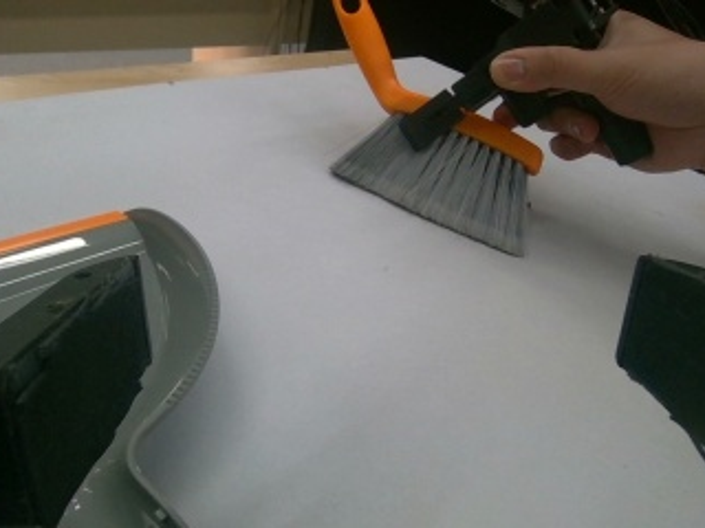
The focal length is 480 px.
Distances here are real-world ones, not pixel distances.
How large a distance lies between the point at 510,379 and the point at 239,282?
13.7 centimetres

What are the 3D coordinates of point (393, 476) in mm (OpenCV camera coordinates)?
(15, 77, 174)

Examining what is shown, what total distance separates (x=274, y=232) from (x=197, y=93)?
0.22m

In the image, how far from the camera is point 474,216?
0.32m

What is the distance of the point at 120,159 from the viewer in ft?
0.99

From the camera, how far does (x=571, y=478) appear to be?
18.9cm

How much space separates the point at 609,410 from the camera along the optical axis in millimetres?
223

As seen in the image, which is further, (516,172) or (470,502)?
(516,172)

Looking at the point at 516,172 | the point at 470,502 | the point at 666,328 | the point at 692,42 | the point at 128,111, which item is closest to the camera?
the point at 666,328

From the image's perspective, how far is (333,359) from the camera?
21.1cm

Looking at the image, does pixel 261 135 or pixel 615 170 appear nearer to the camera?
pixel 261 135

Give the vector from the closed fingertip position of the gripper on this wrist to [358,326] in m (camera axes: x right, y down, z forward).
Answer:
(-0.003, 0.028, 0.119)

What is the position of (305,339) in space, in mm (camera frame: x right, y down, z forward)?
(-22, 34, 216)

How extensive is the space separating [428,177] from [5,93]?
0.34 m

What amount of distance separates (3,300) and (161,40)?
148.7 cm

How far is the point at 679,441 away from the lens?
21.7cm

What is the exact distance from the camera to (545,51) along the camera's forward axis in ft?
0.88

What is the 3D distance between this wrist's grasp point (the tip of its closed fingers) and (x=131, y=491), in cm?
9.5

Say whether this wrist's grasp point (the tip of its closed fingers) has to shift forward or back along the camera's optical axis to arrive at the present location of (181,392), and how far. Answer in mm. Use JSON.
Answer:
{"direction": "forward", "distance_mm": 35}

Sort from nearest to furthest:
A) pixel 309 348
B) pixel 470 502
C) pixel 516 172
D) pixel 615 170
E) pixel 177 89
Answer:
pixel 470 502
pixel 309 348
pixel 516 172
pixel 177 89
pixel 615 170

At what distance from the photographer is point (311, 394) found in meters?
0.19

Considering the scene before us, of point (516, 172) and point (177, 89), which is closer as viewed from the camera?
point (516, 172)

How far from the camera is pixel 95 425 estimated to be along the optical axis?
7.3 cm

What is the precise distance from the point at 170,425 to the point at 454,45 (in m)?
1.08

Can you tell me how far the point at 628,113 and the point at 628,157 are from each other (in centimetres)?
3.2

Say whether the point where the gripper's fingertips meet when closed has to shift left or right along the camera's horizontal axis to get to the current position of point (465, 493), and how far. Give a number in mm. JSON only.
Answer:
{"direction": "right", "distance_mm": 36}

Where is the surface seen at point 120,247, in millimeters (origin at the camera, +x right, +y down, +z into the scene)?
(-116, -8, 233)
